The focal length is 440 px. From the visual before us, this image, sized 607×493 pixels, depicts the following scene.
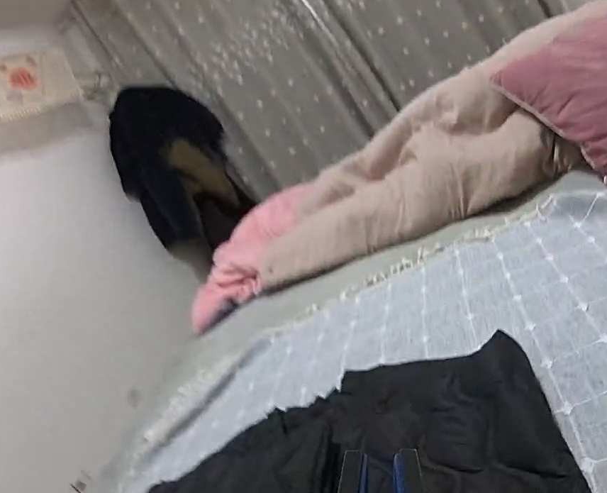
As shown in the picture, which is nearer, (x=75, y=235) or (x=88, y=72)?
(x=75, y=235)

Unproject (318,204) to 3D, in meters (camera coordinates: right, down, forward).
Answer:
(0.042, -0.123, 1.287)

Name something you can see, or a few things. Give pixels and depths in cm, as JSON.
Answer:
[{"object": "dark coat", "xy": [171, 176], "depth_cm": 231.7}, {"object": "jacket", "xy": [451, 419], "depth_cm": 38.4}]

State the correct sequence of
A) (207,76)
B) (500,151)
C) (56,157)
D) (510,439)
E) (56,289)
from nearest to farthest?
(510,439), (500,151), (56,289), (56,157), (207,76)

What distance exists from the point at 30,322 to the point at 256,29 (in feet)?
6.308

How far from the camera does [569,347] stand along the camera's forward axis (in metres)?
0.406

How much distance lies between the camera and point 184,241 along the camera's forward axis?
2.568 meters

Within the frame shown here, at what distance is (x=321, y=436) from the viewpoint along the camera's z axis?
0.468 m

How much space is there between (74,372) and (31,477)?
47.8 centimetres

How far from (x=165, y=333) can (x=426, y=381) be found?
6.071 feet

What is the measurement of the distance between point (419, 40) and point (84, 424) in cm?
246.7

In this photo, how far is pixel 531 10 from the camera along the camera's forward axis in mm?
2036

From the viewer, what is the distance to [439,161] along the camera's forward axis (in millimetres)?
910

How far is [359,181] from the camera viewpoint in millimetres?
1186

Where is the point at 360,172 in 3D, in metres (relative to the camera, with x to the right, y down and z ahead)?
(0.150, -0.204, 1.184)

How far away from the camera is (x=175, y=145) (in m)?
2.355

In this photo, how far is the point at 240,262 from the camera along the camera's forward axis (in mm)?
1303

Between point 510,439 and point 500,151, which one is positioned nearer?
point 510,439
